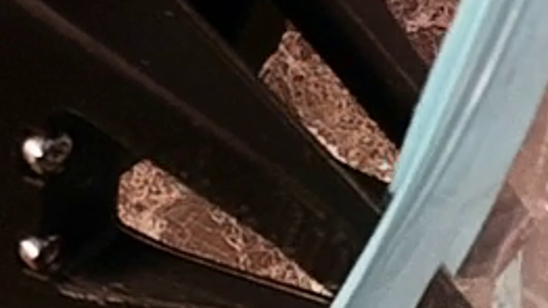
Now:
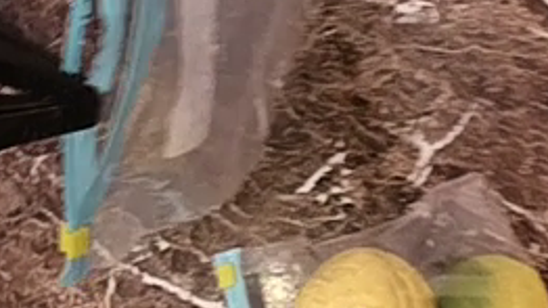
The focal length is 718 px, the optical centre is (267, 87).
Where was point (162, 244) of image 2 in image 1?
hidden
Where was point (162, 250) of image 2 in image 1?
hidden
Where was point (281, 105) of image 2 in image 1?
out of view
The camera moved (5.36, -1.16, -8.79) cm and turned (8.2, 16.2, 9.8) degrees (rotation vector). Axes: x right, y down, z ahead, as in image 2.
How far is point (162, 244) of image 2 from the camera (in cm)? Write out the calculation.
Same point in image 1: hidden, so can't triangulate
Depth ≈ 46.3 cm
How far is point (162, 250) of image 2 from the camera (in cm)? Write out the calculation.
Same point in image 1: hidden, so can't triangulate
Depth ≈ 46.0 cm
